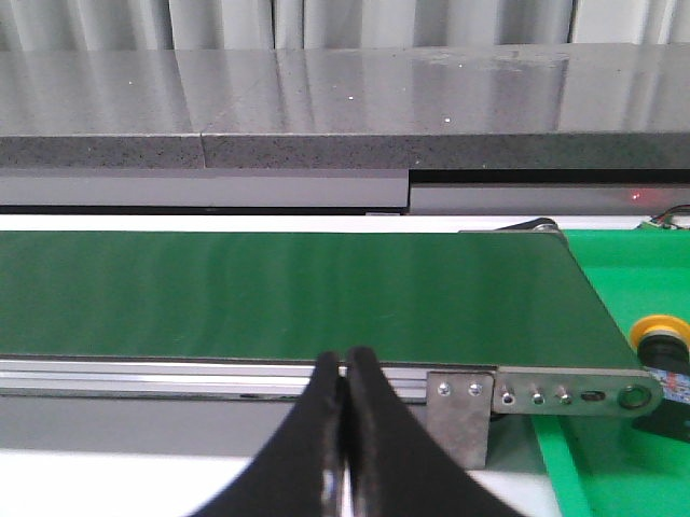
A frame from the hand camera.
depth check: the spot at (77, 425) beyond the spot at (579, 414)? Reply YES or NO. YES
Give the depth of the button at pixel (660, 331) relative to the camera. 351 mm
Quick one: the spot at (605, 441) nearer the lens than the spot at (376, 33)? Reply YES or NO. YES
